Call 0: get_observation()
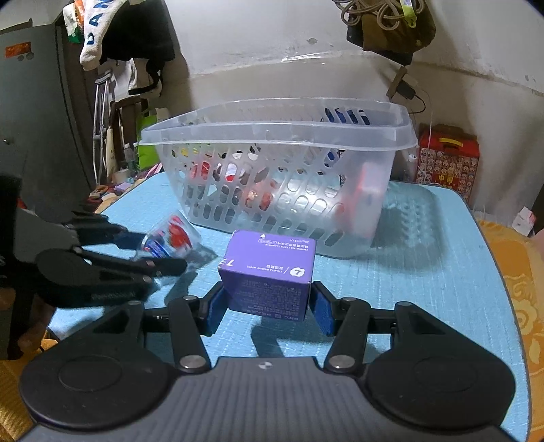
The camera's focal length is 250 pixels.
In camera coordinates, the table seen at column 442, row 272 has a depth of 0.20 m.
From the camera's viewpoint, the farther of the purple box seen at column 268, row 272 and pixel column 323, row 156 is pixel column 323, row 156.
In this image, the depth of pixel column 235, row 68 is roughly 0.95 m.
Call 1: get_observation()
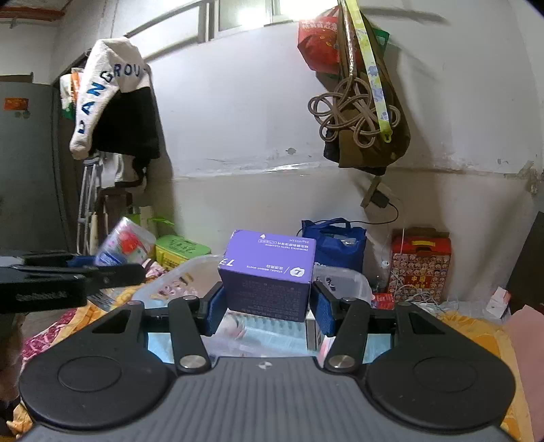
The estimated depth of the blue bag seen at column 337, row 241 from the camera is 0.89 m.
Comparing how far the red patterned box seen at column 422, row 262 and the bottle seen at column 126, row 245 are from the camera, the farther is the red patterned box.
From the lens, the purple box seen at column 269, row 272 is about 0.12 m away.
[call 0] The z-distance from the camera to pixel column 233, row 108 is 0.37 m.
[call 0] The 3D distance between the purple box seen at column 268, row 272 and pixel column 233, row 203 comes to 0.14 m.
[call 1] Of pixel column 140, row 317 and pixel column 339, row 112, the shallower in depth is pixel column 140, row 317.
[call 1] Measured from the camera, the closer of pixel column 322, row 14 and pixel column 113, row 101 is pixel column 322, row 14.
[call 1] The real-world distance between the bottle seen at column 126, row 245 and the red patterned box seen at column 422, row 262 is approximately 1.00 m.
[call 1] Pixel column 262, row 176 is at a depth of 1.05 m.
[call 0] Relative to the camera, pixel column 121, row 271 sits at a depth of 0.15 m.
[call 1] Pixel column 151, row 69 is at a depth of 1.10 m.
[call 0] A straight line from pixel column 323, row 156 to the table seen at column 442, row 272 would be 0.16 m long.
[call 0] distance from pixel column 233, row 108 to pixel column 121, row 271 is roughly 0.31 m
